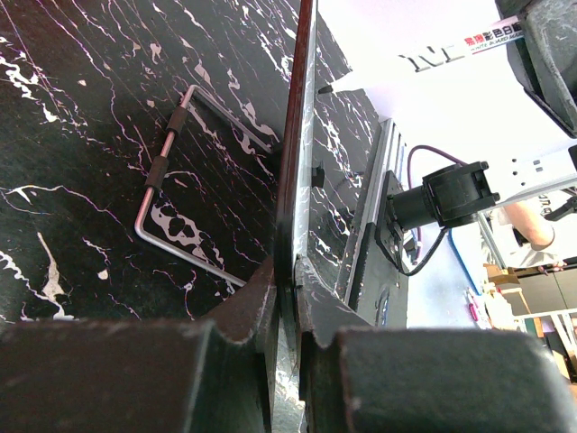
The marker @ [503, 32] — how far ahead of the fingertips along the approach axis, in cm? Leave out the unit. 8.3
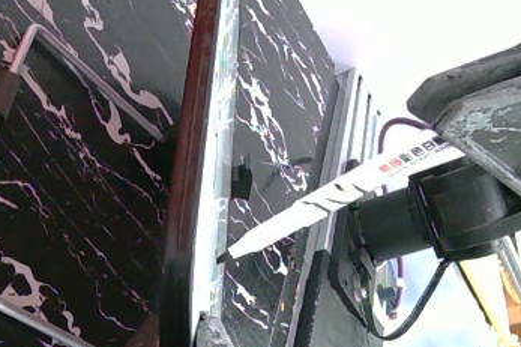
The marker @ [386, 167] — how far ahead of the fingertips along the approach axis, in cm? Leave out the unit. 7.9
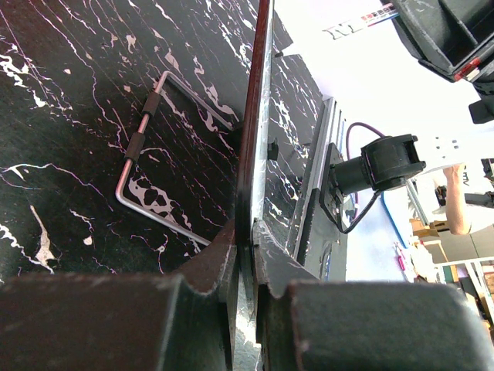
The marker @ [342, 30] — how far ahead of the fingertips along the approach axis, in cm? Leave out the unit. 15.3
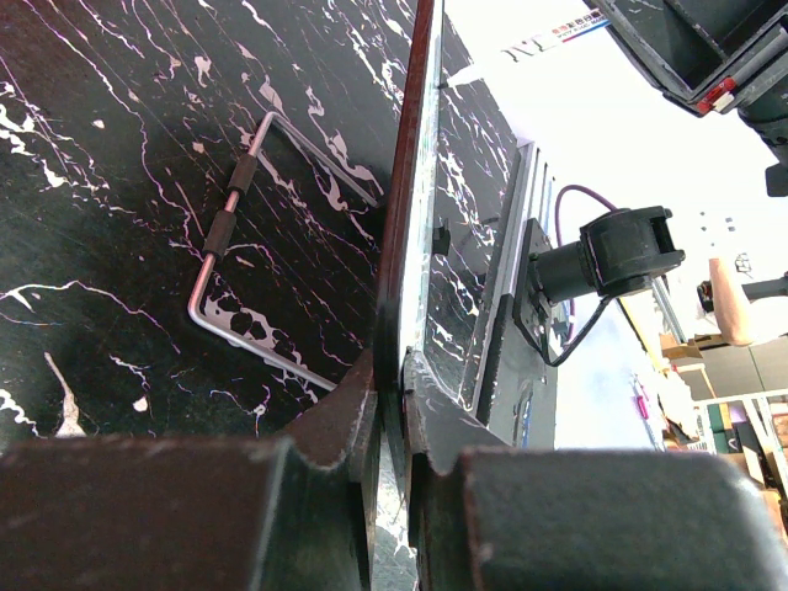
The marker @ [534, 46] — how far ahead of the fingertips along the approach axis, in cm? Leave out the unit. 19.6
